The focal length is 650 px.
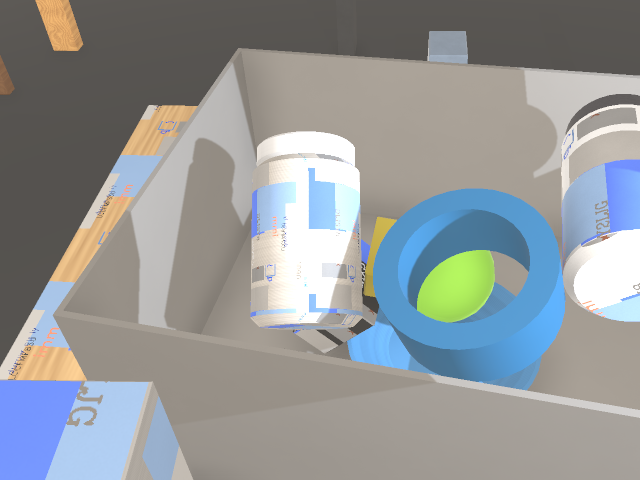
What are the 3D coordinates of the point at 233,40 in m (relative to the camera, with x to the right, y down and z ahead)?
(-0.380, -0.876, 2.864)

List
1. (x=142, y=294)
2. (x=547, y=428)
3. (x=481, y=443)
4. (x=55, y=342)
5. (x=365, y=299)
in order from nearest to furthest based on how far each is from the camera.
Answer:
(x=547, y=428) → (x=481, y=443) → (x=142, y=294) → (x=365, y=299) → (x=55, y=342)

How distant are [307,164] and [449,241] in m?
0.105

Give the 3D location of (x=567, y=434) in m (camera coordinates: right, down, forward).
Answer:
(0.117, 0.092, 0.308)

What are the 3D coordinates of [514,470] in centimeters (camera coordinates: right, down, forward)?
(10.2, 12.1, 34.2)

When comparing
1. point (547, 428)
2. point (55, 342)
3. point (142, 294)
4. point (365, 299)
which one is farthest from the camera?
point (55, 342)

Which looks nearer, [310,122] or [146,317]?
[146,317]

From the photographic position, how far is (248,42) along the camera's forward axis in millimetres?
2842

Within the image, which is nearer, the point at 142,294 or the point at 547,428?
the point at 547,428

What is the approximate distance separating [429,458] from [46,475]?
0.786 ft

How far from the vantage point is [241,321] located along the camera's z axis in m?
0.555

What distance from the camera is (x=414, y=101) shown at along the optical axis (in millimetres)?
545

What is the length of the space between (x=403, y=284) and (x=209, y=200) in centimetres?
20.0

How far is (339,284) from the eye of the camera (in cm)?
41.2

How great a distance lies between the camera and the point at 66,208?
2.090 metres

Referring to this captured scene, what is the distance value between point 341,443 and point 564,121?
0.320 meters

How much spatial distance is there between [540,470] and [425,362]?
0.285ft

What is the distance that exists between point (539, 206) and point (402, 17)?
2.539 meters

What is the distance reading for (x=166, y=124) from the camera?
0.790m

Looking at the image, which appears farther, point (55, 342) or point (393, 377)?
point (55, 342)

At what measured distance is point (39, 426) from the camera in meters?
0.172

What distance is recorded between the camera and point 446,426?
329 mm

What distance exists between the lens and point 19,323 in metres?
1.750
